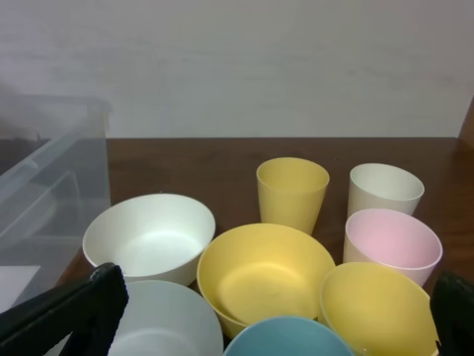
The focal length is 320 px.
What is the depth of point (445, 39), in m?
0.60
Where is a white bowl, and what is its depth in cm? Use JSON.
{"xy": [150, 235], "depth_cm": 35.6}
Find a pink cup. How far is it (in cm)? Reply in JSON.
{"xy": [391, 240], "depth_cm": 30.6}
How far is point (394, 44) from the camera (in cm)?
59.0
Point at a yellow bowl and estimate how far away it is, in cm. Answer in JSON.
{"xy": [264, 266], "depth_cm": 33.3}
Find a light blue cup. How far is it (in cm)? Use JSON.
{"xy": [283, 335], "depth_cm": 19.4}
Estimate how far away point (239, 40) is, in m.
0.54
